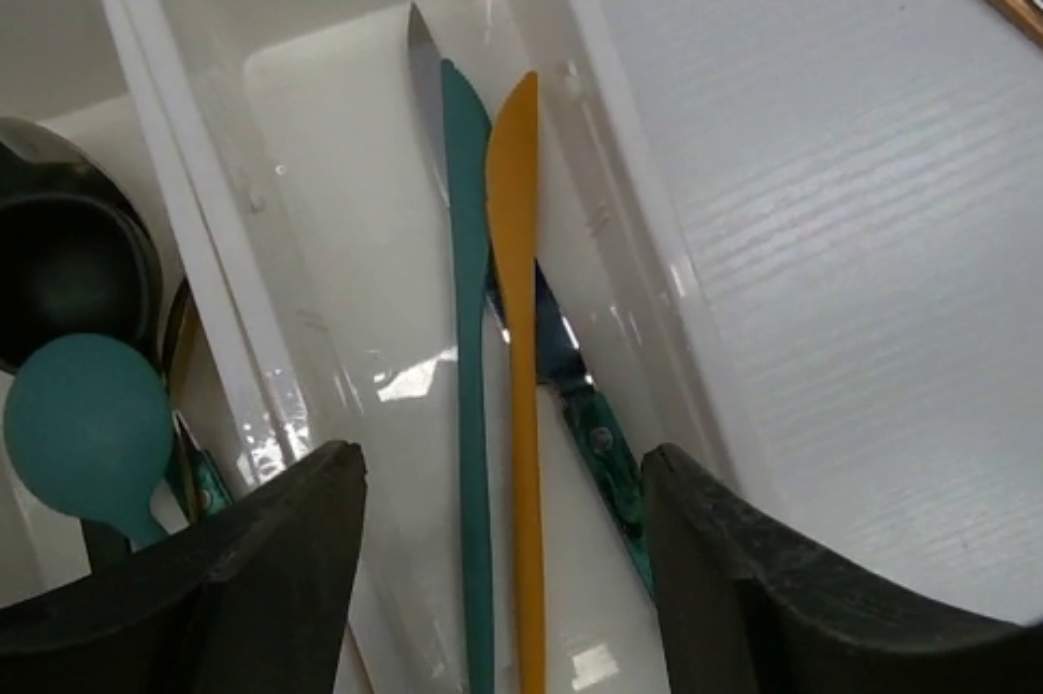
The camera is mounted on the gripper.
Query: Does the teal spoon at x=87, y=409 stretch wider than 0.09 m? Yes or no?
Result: No
